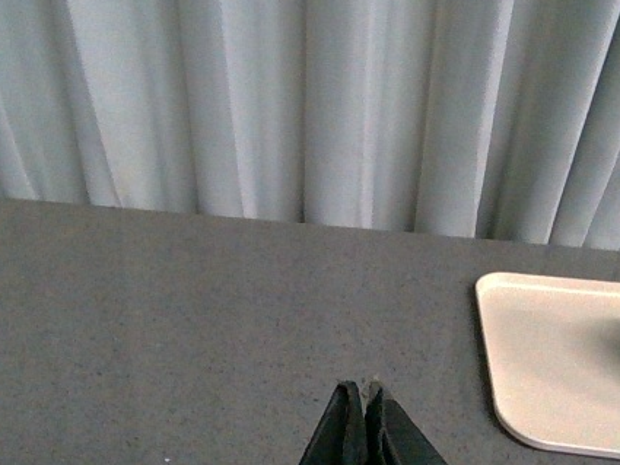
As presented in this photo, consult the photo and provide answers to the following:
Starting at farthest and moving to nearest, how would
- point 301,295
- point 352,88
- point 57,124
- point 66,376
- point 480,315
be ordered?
point 57,124
point 352,88
point 301,295
point 480,315
point 66,376

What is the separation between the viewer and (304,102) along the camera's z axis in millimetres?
658

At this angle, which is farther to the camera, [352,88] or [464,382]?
[352,88]

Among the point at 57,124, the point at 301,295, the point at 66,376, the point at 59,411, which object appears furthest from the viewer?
the point at 57,124

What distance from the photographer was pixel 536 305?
55.9cm

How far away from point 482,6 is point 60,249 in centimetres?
49.8

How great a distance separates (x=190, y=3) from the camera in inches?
23.25

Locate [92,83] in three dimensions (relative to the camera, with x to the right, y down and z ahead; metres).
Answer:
(-0.232, -0.158, 0.631)

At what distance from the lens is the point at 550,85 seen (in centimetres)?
58.7

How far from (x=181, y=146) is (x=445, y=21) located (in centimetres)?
32.9

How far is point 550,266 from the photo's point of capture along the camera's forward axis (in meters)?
0.633

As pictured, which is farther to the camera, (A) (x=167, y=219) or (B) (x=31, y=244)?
(A) (x=167, y=219)

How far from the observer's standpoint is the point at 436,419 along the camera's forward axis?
419 mm

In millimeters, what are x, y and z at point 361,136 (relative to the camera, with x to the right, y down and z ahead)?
(55, -104, 645)

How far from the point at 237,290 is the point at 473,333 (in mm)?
228

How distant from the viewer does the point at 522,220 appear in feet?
2.188

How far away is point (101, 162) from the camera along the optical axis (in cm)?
69.9

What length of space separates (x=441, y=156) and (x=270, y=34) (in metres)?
0.225

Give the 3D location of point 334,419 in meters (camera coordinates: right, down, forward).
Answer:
(0.004, 0.028, 0.085)

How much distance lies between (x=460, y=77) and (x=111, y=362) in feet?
1.395

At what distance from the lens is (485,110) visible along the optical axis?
60.3 cm

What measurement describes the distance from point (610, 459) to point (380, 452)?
1.266 feet

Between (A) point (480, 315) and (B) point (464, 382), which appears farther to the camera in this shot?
(A) point (480, 315)
